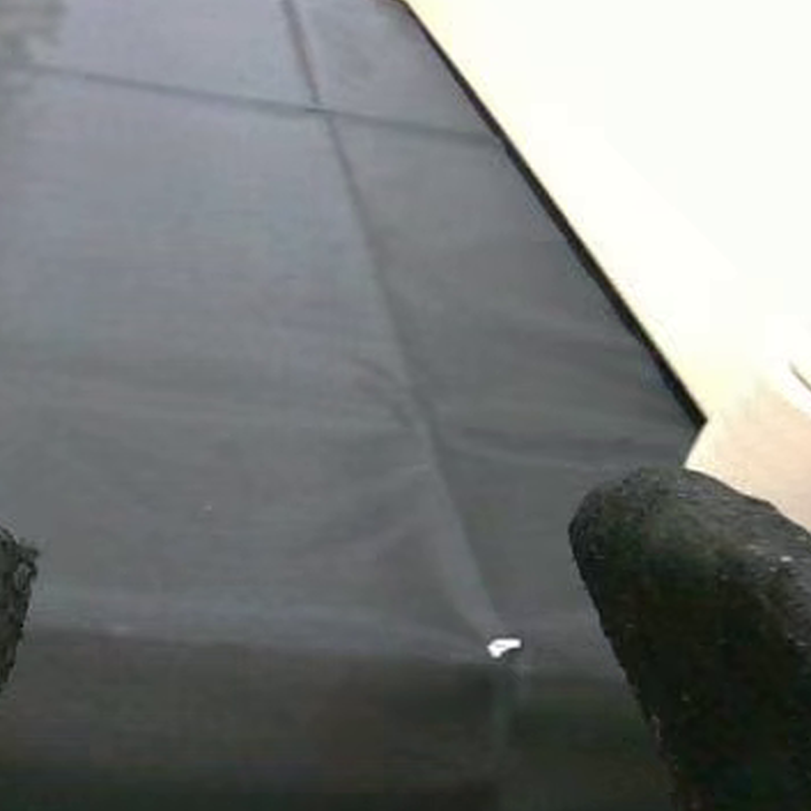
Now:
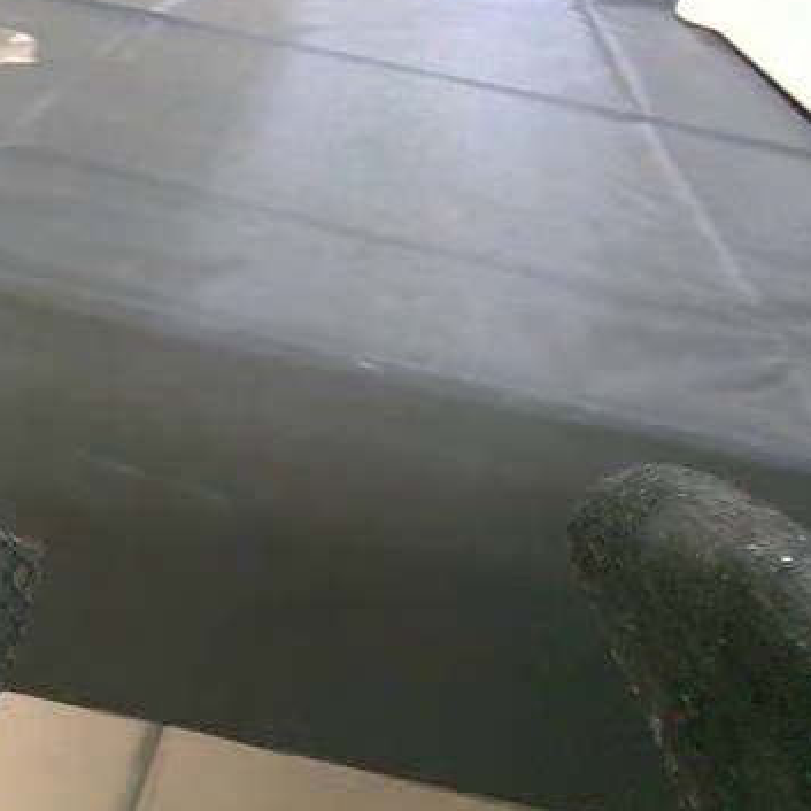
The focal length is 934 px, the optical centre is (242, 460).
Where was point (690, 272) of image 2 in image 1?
[319, 327]
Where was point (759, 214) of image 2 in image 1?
[423, 231]
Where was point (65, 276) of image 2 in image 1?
out of view
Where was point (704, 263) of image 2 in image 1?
[339, 311]
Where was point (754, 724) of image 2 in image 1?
on the gripper
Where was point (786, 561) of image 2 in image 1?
on the gripper
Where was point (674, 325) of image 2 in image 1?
[277, 416]
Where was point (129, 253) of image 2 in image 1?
out of view
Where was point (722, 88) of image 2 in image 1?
[413, 64]
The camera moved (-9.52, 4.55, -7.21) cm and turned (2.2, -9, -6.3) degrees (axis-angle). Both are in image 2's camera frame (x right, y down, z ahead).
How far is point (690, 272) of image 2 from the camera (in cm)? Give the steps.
Match in image 1: (319, 327)
Lens distortion: small
Without the rotation = (319, 327) rotated by (-2.2, 9, 6.3) degrees = (482, 378)
Parallax in x = 482 - 690 = -208 px
Pixels from centre = 482 - 242 = 240 px
Depth = (focal length * move right - pixels from centre * move ahead) / parallax = (934 * (-9.52) - 240 * (-7.21)) / (-208) = (-8891.68 - (-1730.4)) / (-208) = -7161.28 / (-208) = 34.4 cm
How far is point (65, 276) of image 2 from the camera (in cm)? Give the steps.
Match in image 1: out of view, so can't triangulate
Estimated depth ~ 26.8 cm
